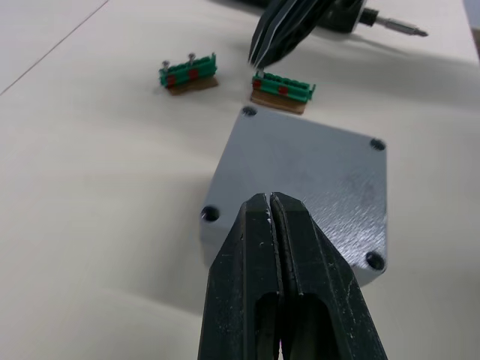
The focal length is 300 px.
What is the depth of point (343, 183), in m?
0.132
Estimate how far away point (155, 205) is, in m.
0.183
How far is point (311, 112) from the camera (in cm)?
24.3
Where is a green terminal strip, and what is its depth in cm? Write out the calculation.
Location: (272, 84)
Edge pixels: (252, 79), (312, 94)
Size in pixels = sqrt((312 - 252)^2 + (94 - 79)^2) = 62 px
Actual size ≈ 5.1 cm
Distance from the camera = focal length * actual size / size in pixels = 300 * 5.1 / 62 = 24.7 cm
